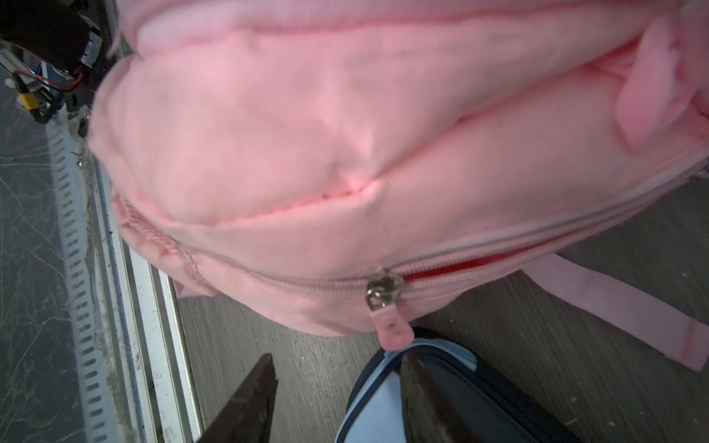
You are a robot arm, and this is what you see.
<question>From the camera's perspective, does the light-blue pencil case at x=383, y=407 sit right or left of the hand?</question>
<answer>right</answer>
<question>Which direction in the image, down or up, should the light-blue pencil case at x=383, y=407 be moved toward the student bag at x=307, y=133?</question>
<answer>up</answer>
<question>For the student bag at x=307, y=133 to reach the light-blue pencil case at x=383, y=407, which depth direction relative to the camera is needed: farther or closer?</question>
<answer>farther</answer>
